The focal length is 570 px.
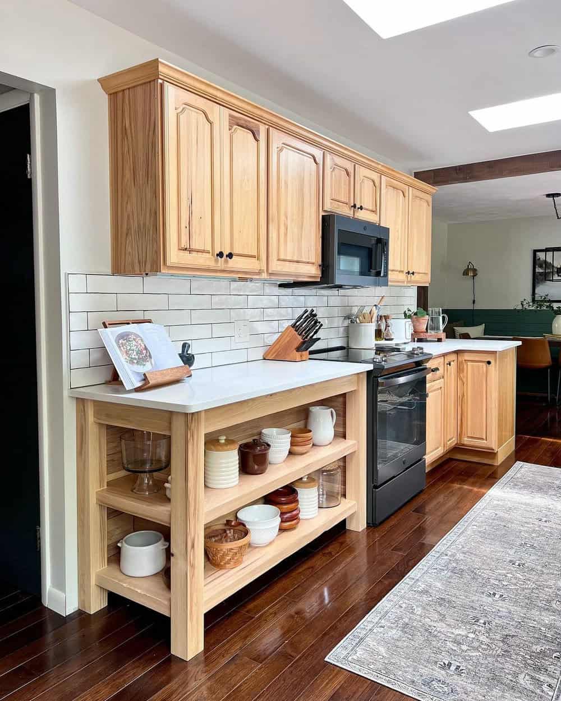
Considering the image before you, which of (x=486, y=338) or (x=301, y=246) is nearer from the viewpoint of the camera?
(x=301, y=246)

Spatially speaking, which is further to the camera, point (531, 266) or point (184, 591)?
point (531, 266)

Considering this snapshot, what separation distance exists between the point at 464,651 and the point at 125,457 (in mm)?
1486

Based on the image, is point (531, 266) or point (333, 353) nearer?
point (333, 353)

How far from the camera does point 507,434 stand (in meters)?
4.69

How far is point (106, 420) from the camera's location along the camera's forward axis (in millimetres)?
2250

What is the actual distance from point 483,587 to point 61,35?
9.51 ft

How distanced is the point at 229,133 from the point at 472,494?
2.69 m

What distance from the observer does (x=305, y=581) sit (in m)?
2.55

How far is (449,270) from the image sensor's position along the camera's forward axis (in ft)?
29.5

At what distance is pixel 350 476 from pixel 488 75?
2.32m

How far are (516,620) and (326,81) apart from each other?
9.18ft

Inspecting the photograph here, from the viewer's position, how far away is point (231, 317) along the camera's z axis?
3.18 m

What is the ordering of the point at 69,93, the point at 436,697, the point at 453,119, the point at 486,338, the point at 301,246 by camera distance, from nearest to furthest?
1. the point at 436,697
2. the point at 69,93
3. the point at 301,246
4. the point at 453,119
5. the point at 486,338

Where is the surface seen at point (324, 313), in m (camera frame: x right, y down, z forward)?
(0.31, -0.26, 4.08)

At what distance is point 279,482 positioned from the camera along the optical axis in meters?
2.50

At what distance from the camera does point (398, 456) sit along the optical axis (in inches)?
134

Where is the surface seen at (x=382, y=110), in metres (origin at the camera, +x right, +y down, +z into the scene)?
(0.66, -1.54, 3.65)

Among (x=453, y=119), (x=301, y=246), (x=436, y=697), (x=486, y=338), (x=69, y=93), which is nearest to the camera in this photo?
(x=436, y=697)

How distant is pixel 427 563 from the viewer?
8.91 ft

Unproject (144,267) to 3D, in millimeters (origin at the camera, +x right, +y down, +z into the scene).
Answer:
(-563, -344, 2363)

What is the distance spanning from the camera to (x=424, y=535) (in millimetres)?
3059

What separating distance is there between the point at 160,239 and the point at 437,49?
1662mm
